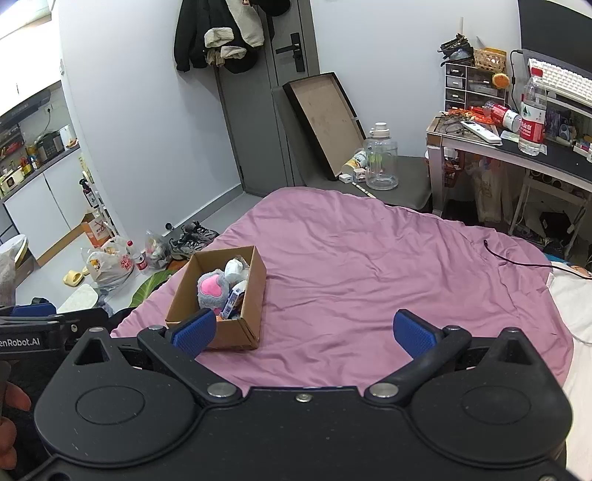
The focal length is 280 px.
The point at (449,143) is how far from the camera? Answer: 603 millimeters
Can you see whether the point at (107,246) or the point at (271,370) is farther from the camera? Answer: the point at (107,246)
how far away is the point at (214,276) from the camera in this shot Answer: 546 millimeters
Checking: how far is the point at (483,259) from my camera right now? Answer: 550 millimeters
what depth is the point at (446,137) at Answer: 598 millimeters
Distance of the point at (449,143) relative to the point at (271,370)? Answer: 662 millimeters
